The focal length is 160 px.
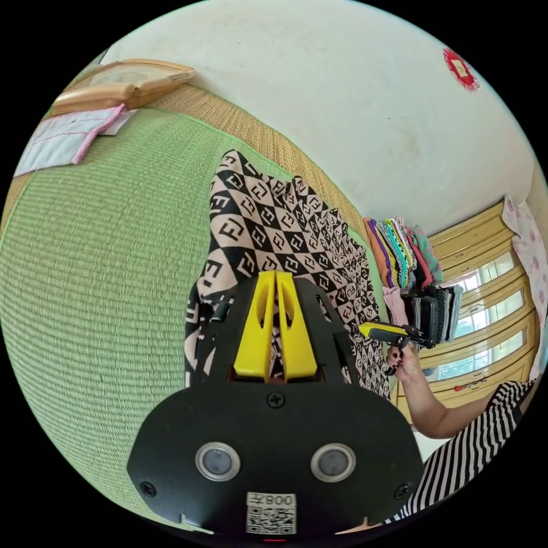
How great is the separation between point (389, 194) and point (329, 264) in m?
0.80

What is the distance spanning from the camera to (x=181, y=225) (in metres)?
0.15

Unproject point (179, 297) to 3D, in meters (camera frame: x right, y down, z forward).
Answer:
(-0.087, 0.016, 0.129)

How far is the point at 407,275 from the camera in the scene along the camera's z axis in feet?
2.31

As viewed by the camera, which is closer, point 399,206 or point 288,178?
point 288,178

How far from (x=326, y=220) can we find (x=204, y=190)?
28.3cm

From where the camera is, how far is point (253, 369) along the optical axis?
0.206ft

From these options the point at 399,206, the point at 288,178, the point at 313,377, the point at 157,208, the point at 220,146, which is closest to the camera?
the point at 313,377

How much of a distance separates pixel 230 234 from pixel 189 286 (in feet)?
0.20

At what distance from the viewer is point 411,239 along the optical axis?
33.07 inches

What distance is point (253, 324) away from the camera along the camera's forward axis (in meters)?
0.08

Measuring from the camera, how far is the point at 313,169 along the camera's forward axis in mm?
499

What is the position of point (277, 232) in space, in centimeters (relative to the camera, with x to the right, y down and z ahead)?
(0.2, -6.6, 21.9)

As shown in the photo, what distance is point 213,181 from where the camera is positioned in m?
0.16

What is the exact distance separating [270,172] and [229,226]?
231mm

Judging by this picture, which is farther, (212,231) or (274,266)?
(274,266)

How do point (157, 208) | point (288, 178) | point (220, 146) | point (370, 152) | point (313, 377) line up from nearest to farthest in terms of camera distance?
point (313, 377)
point (157, 208)
point (220, 146)
point (288, 178)
point (370, 152)

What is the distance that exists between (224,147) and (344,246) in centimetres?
37.8

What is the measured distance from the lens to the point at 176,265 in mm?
135

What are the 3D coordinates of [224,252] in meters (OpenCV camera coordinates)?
(-0.046, -0.025, 0.136)

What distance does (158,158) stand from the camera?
0.455 ft

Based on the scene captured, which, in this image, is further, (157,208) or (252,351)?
(157,208)

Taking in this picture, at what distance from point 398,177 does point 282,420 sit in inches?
38.44
